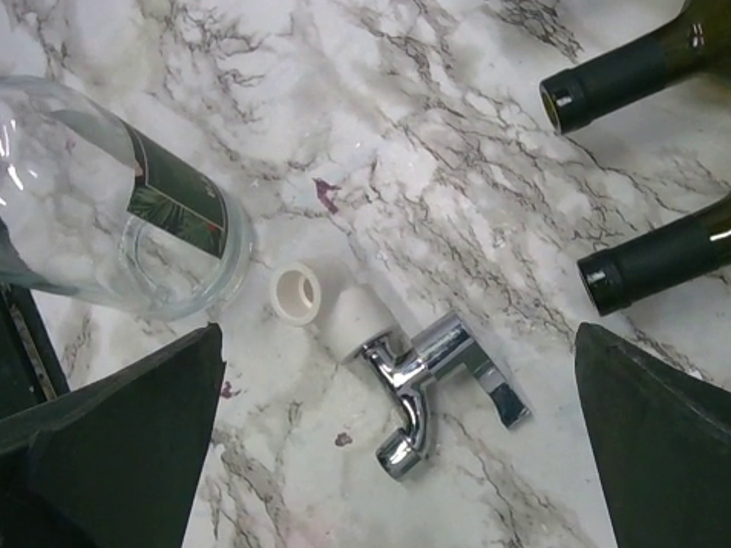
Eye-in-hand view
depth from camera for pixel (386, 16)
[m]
0.393 m
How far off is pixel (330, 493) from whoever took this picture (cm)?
33.3 cm
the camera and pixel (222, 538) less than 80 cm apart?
Yes
